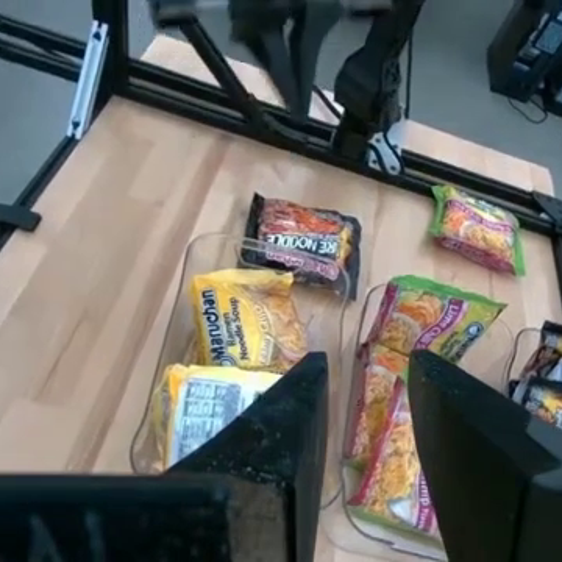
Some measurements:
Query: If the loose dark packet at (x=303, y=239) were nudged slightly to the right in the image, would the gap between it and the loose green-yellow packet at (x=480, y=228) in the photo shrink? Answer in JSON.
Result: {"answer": "yes"}
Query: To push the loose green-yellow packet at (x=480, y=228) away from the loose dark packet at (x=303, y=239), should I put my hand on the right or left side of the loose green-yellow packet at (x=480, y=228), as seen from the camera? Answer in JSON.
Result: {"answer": "left"}
